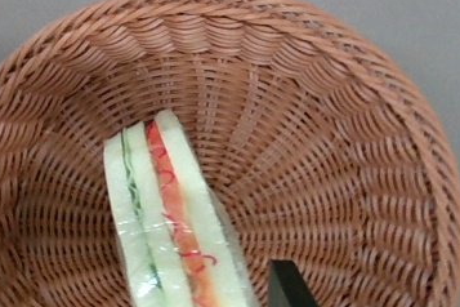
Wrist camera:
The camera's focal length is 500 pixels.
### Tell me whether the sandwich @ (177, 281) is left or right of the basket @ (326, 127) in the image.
left

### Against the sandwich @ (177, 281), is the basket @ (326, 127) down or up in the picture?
up

